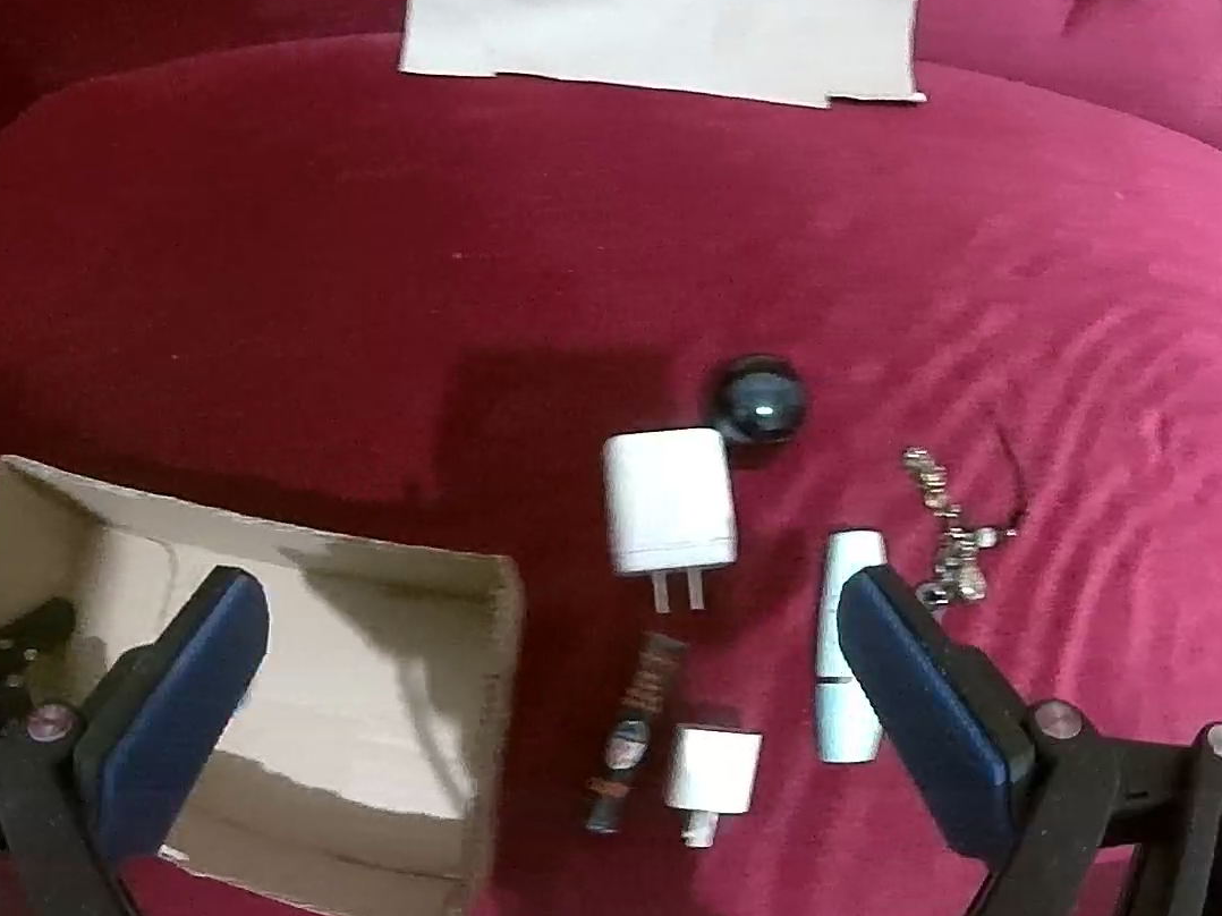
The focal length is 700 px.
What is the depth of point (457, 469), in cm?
27.7
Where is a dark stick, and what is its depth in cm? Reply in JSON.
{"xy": [634, 736], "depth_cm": 22.4}
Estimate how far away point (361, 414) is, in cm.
28.8
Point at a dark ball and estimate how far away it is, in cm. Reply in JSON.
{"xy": [758, 404], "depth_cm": 24.6}
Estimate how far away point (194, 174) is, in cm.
35.5
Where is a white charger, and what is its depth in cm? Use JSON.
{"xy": [668, 515], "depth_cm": 24.5}
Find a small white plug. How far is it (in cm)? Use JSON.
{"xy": [713, 775], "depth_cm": 20.4}
